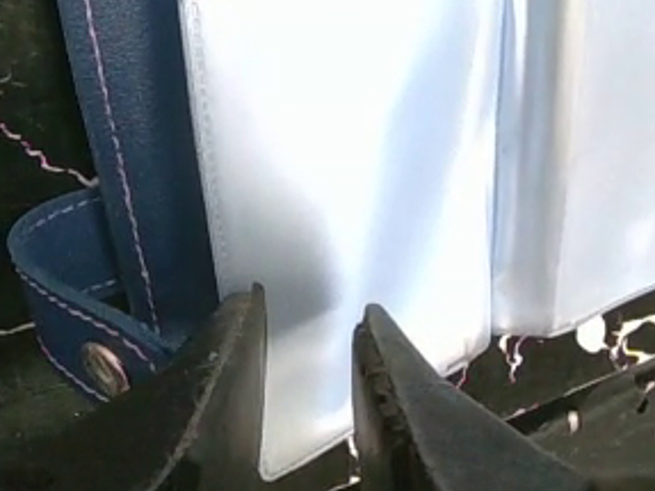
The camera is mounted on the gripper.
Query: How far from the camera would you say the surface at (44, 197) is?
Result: It's about 5.8 inches away.
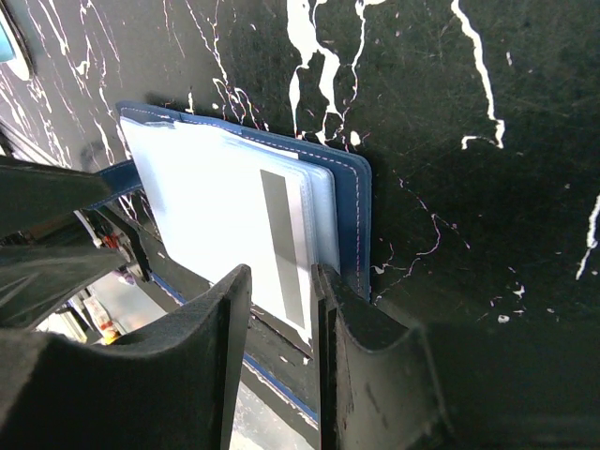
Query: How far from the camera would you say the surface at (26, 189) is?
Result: It's about 7.5 inches away.
